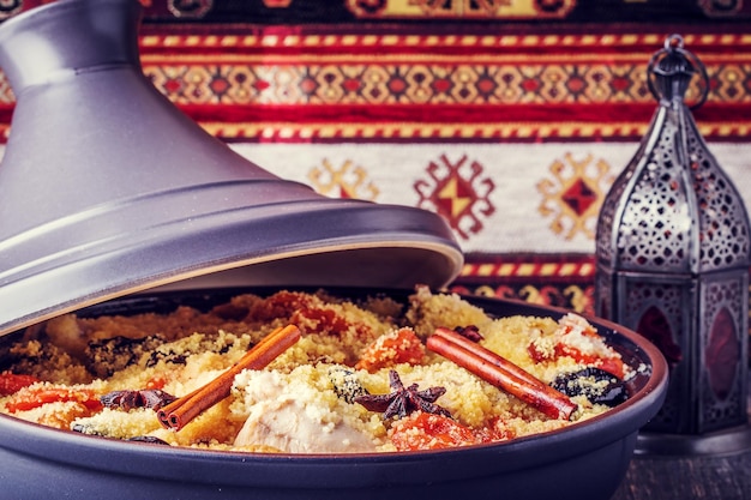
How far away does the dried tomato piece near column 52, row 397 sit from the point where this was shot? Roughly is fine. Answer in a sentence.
The dried tomato piece near column 52, row 397 appears at a camera distance of 63 cm.

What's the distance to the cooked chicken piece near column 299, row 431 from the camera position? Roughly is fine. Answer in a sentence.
The depth of the cooked chicken piece near column 299, row 431 is 58 cm.

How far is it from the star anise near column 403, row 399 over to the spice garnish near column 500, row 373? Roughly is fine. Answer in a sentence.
The star anise near column 403, row 399 and the spice garnish near column 500, row 373 sit about 6 cm from each other.

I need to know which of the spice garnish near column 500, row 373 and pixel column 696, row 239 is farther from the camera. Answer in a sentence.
For the spice garnish near column 500, row 373 versus pixel column 696, row 239, the deeper object is pixel column 696, row 239.

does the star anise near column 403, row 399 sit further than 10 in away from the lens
Yes.

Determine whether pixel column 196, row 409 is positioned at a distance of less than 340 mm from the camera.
No.

